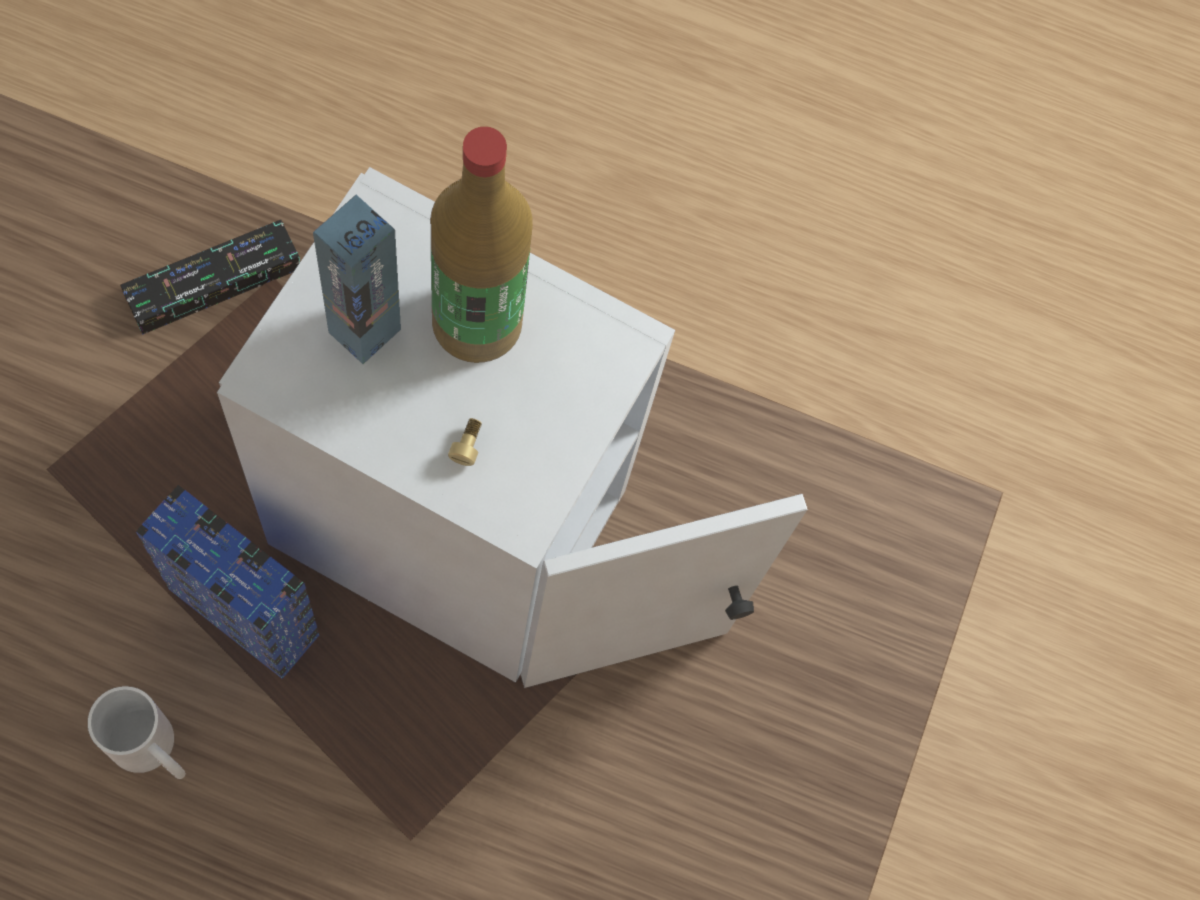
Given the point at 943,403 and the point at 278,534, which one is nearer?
the point at 278,534

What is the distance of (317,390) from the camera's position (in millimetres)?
1464

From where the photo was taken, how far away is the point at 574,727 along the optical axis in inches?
72.50

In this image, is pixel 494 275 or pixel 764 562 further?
pixel 764 562

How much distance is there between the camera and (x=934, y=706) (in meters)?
2.698

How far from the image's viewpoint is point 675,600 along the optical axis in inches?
65.09

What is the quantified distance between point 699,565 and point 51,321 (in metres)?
0.824

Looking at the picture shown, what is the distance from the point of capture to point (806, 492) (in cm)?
194.7

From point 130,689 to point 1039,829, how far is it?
4.880 ft

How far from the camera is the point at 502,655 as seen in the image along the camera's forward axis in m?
1.771

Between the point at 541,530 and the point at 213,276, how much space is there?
66.8 centimetres

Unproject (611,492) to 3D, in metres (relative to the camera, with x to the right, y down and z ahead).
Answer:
(0.012, 0.045, 1.900)

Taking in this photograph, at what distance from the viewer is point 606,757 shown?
1.834m

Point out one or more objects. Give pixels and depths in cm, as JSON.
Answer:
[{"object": "box", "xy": [359, 278], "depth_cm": 132.4}]

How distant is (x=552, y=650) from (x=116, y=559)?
1.606ft

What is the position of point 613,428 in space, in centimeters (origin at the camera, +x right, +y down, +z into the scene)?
(1.1, -1.8, 147.4)

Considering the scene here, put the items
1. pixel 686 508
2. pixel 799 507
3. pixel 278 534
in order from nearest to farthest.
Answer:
pixel 799 507 < pixel 278 534 < pixel 686 508

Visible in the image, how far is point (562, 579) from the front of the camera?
4.765 ft
